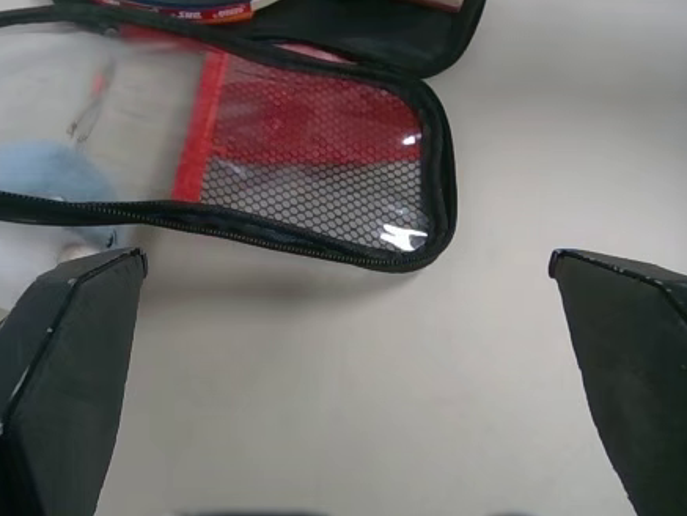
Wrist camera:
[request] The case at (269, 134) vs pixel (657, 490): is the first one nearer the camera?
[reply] no
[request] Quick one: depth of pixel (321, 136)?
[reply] Close to 27 cm.
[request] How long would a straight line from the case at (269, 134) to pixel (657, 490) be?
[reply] Close to 21 cm.
